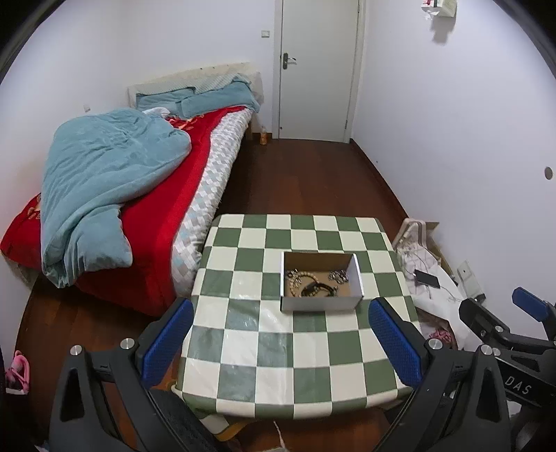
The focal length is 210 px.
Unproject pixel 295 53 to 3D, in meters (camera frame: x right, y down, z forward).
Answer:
(0.158, -1.817, 1.535)

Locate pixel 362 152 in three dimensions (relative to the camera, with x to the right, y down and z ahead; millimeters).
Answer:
(860, -868, 1973)

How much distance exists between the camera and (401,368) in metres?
0.07

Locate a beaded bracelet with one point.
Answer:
(301, 279)

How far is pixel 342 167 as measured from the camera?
6.072ft

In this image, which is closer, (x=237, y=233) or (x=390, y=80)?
(x=237, y=233)

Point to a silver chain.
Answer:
[339, 276]

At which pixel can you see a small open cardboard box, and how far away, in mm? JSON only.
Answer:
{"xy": [320, 303], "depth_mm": 423}

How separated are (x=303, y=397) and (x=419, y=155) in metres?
1.39

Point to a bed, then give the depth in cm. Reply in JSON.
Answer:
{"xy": [149, 195], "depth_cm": 65.1}

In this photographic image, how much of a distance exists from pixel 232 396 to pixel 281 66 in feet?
7.94

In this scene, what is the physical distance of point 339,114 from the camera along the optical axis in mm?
2040

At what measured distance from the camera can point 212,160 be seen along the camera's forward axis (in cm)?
90.0

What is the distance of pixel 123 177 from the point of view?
578 millimetres

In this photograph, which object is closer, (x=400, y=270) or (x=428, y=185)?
(x=400, y=270)

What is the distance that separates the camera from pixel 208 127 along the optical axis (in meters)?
1.18

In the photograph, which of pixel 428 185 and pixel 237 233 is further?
pixel 428 185

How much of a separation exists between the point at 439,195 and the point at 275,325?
43.56 inches

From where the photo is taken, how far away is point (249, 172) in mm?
1708

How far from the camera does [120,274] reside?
20.84 inches

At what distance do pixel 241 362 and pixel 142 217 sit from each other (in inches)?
20.10

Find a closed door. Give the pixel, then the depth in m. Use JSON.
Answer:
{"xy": [316, 70], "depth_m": 1.670}
